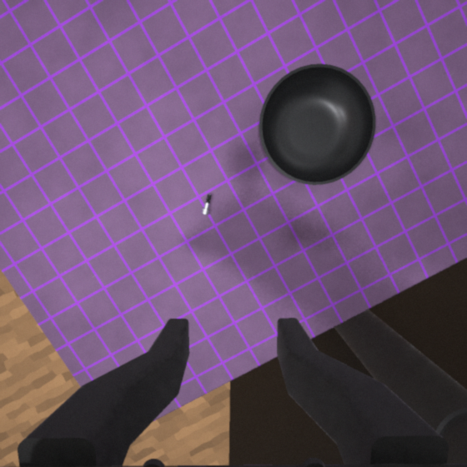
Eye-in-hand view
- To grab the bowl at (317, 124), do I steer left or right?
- right
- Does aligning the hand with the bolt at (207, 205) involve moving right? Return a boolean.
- false
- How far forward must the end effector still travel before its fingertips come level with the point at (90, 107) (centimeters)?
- 20.3 centimeters
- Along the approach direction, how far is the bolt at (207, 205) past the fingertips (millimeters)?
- 193 millimeters
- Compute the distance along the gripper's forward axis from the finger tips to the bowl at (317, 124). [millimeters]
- 199 millimeters
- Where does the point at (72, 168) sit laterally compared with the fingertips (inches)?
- left 7.1 inches
